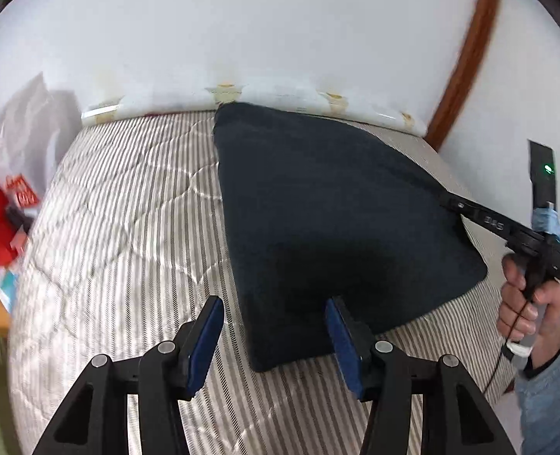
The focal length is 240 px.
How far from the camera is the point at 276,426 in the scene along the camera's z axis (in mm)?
144

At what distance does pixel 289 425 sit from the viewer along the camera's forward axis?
0.477ft

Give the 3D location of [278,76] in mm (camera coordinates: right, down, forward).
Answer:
(-1, -344, 461)

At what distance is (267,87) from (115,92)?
1.129 ft

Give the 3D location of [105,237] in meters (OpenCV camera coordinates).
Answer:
(-0.214, 0.010, 0.233)

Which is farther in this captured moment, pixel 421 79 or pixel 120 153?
pixel 421 79

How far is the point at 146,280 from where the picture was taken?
0.217 m

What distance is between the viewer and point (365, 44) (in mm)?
427

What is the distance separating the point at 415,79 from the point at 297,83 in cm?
37.8

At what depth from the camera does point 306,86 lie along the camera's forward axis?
49.5 centimetres

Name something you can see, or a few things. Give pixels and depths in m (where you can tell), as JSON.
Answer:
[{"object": "striped mattress", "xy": [124, 242], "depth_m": 0.236}, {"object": "dark navy garment", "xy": [329, 219]}, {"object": "white bag", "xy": [27, 126]}]

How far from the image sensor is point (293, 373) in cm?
17.5

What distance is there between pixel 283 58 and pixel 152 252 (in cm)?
47.0

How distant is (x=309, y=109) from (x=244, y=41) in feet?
0.708

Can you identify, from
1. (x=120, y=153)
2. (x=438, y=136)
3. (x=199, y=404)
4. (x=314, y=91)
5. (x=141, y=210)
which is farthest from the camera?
(x=438, y=136)

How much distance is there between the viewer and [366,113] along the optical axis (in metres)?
0.546

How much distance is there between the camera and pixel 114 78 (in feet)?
1.099

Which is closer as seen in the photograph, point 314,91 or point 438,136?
point 314,91
